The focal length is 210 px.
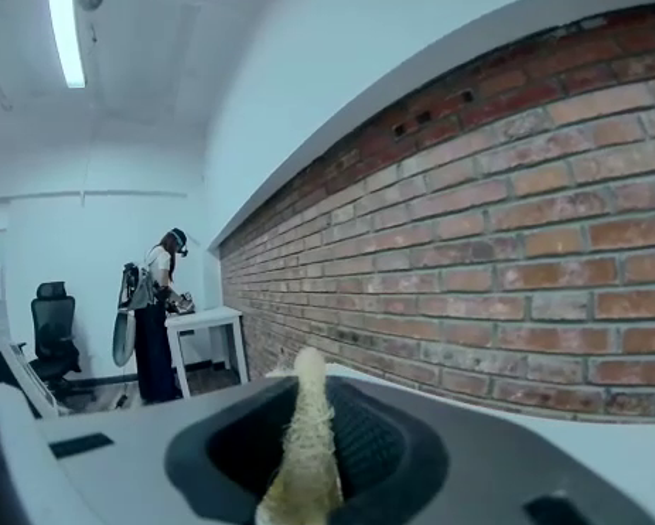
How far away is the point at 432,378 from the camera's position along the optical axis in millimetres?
464

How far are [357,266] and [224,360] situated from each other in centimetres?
221.0

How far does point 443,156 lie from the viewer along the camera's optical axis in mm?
441

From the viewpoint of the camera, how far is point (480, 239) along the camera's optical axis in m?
0.39

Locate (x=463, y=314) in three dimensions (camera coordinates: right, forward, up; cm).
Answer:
(29.6, 41.9, -11.1)

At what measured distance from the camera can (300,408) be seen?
96 millimetres

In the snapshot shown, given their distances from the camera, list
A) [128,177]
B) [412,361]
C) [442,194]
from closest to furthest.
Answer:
[442,194] → [412,361] → [128,177]

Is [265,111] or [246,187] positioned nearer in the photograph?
[265,111]

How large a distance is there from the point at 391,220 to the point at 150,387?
2125 mm

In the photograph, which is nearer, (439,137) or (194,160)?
(439,137)

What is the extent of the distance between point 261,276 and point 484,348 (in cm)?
115.1

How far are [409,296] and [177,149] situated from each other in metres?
3.03

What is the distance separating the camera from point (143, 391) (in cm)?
127.1

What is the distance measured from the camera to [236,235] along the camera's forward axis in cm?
164.2

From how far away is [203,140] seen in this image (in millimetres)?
2330

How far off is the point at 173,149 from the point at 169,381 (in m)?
2.61

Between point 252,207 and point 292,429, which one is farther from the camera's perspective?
point 252,207

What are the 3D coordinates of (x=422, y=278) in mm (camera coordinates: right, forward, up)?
(229, 497, -36)

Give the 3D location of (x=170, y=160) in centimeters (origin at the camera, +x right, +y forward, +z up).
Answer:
(-188.8, 209.7, 127.1)

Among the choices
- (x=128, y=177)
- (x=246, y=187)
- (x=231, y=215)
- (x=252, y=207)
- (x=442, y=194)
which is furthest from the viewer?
(x=128, y=177)

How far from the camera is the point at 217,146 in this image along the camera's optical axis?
168.8cm

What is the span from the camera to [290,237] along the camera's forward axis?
97.2 cm

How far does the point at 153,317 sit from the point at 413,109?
6.653ft
